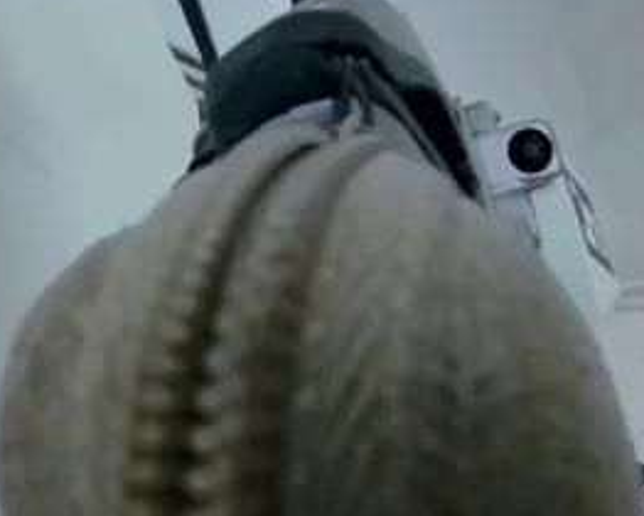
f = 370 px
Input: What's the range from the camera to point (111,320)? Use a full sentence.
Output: The distance from the camera to point (111,320) is 5.6 cm.
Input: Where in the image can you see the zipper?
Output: (183,428)
